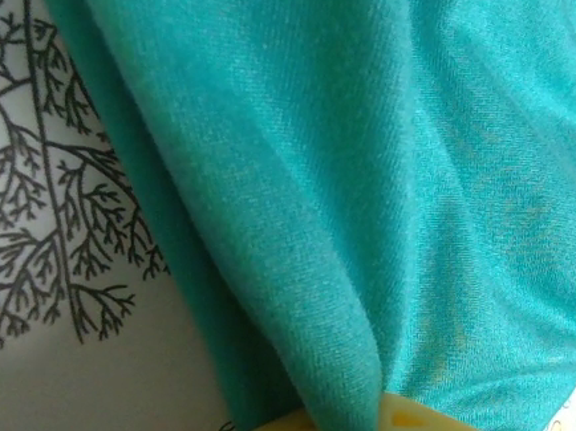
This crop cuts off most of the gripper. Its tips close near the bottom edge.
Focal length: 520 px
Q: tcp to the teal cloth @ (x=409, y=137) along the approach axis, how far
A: About 1.9 cm
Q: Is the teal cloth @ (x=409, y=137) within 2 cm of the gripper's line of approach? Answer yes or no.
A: No
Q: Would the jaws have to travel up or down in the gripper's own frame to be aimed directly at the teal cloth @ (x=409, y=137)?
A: Up
